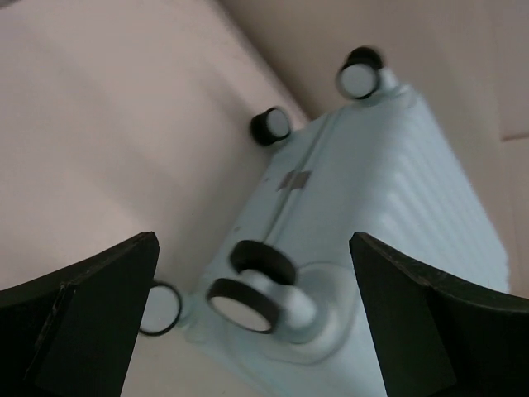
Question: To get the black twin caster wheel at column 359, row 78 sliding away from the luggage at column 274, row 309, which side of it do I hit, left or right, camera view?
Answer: left

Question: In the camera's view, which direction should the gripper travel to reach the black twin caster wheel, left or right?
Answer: right

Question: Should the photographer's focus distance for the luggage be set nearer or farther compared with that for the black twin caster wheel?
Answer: nearer

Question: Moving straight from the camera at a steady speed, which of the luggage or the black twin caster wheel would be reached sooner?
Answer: the luggage

